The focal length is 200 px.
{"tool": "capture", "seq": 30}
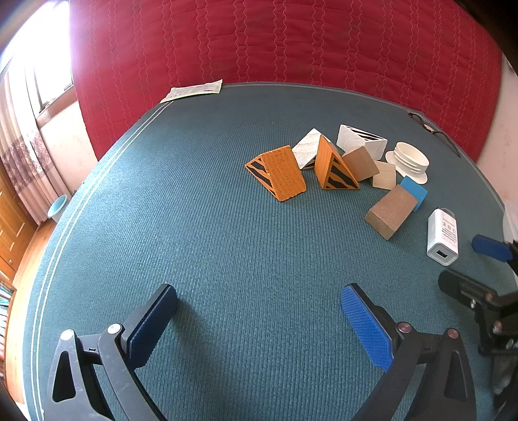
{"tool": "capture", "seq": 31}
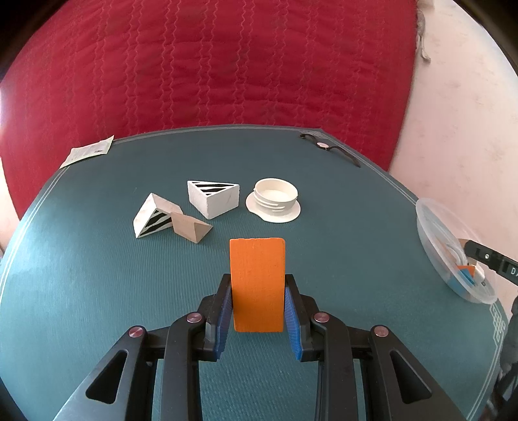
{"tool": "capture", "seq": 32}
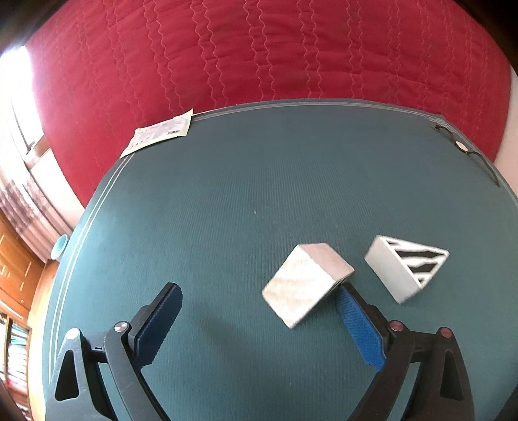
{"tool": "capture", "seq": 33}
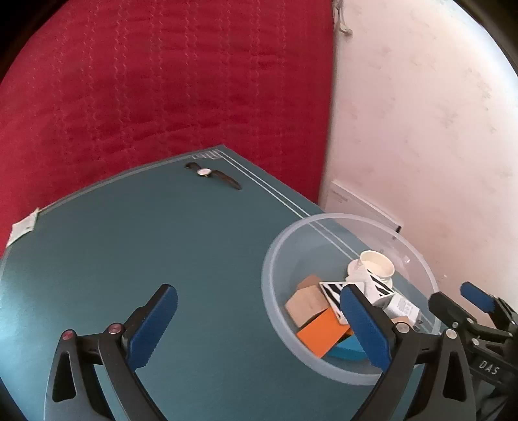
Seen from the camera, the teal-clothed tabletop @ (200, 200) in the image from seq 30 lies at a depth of 16.1 centimeters.
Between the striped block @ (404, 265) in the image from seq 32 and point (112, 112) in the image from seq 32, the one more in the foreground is the striped block @ (404, 265) in the image from seq 32.
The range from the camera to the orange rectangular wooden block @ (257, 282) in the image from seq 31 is 10.4 centimeters.
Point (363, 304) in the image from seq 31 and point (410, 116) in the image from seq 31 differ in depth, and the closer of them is point (363, 304) in the image from seq 31.
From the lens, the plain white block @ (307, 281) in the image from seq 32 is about 10.1 centimeters away.
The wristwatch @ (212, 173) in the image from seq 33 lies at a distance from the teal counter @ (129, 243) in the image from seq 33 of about 22.7 centimeters.
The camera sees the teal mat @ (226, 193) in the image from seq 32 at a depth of 18.4 centimeters.
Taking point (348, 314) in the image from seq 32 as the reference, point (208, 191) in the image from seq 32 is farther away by 9.8 centimeters.
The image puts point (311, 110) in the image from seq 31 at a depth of 55.1 centimeters.
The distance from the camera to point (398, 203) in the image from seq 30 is 13.9 centimeters.
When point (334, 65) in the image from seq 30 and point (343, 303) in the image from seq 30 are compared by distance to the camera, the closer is point (343, 303) in the image from seq 30.
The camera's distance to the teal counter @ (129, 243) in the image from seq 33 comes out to 25.5 centimeters.
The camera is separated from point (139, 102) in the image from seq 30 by 45.2 centimeters.
